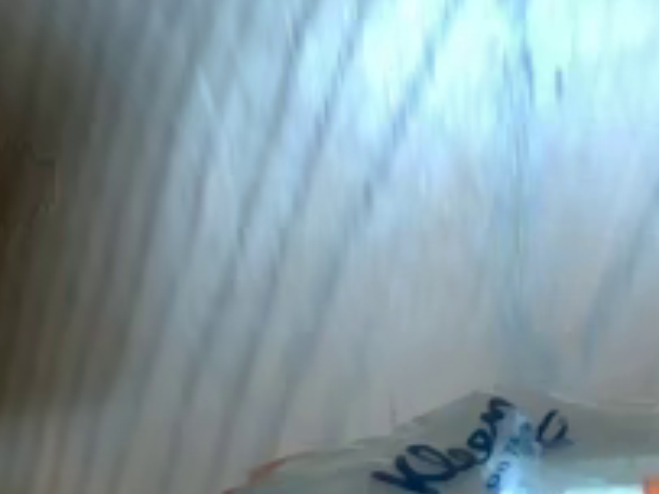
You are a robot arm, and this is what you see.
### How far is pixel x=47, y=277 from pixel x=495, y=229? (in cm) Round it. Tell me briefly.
Around 8cm.

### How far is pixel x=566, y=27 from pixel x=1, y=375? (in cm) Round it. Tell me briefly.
Around 11cm.

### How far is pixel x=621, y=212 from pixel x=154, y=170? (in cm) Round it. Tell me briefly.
Around 9cm.

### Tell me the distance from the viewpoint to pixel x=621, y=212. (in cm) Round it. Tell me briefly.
Pixel x=621, y=212 sits about 20cm away.

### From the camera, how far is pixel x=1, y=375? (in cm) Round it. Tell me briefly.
The depth is 16cm.

